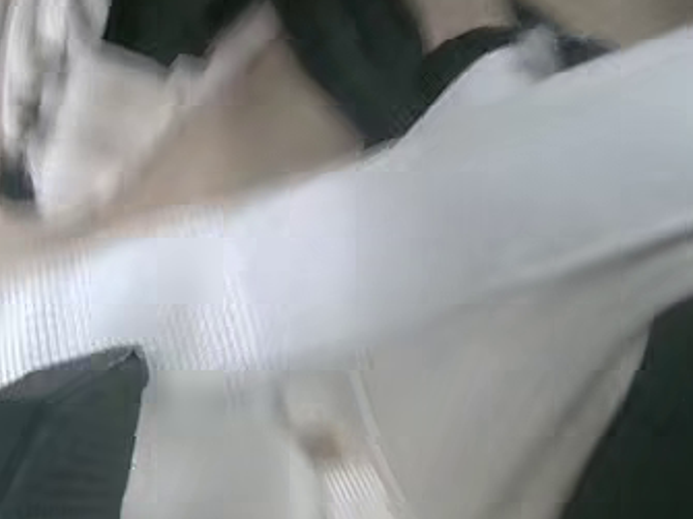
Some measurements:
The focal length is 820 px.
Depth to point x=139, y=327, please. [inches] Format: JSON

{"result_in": 4.6}

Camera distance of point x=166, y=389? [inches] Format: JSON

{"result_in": 4.5}

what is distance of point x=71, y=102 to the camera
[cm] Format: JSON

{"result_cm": 37.9}

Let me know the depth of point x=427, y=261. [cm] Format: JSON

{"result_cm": 11.8}

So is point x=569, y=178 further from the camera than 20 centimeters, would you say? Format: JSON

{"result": false}

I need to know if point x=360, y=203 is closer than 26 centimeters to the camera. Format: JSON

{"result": true}

